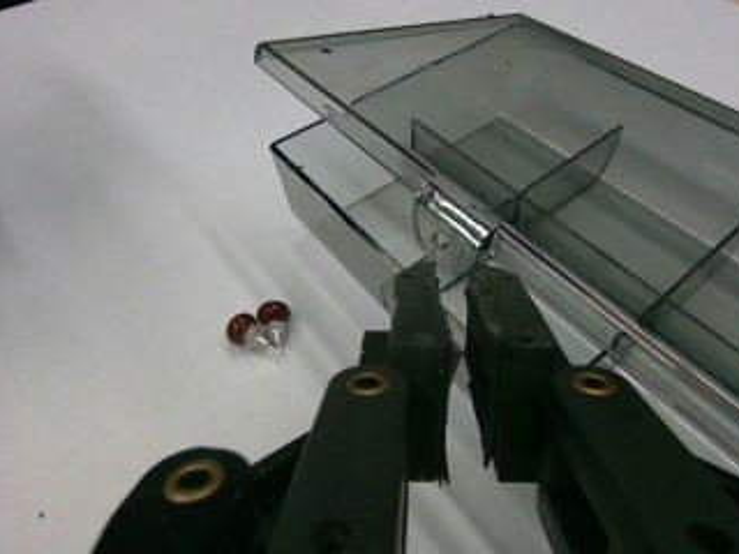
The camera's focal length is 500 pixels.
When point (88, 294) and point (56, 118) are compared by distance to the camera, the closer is point (88, 294).
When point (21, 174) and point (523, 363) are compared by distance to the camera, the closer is point (523, 363).
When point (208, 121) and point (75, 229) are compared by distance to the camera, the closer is point (75, 229).
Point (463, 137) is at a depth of 23.5 cm.
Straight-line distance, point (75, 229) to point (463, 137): 17.7 cm.
